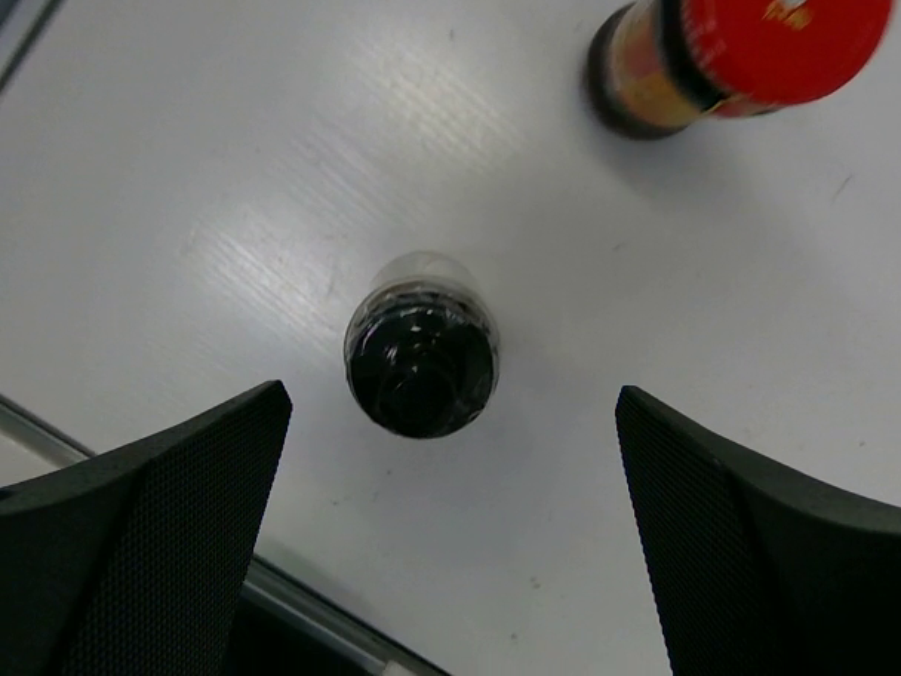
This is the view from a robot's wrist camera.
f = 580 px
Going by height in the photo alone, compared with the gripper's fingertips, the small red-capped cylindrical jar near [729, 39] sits higher.
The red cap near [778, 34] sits 14.8 cm from the gripper's fingertips.
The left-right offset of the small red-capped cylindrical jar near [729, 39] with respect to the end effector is 8.3 cm right.
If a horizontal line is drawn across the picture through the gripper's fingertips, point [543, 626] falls below it.
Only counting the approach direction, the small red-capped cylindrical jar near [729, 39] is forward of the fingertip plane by 9.7 cm.
